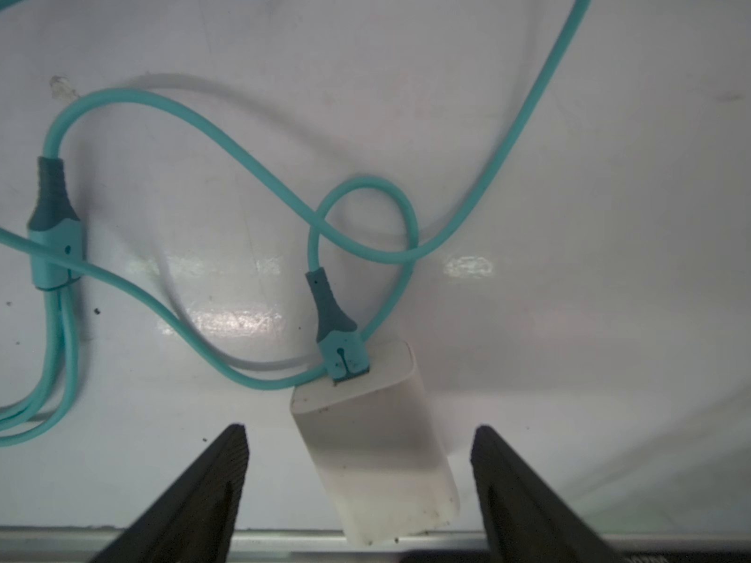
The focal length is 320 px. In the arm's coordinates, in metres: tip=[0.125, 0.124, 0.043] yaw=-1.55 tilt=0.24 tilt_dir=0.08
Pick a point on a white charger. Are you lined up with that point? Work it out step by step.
White charger: pixel (373, 453)
Going straight down, the gripper lands at: (362, 429)
Gap right in the picture ≈ 0.004 m
Gap up in the picture ≈ -0.009 m
Picture right, in the arm's axes = (cos(yaw), sin(yaw)) = (cos(-1.55), sin(-1.55)) = (0.021, -1.000)
Picture up, in the arm's axes = (-sin(yaw), cos(yaw)) = (1.000, 0.021)
Move = gap right × picture right + gap up × picture up = 0.004 × (0.021, -1.000) + (-0.009) × (1.000, 0.021) = (-0.009, -0.004) m
Target = tip + move = (0.125, 0.124) + (-0.009, -0.004) = (0.116, 0.120) m
Distance to move = √((-0.009)² + (-0.004)²) = 0.010 m
Lined up (within 0.02 m)? 0.010 < 0.02, so yes
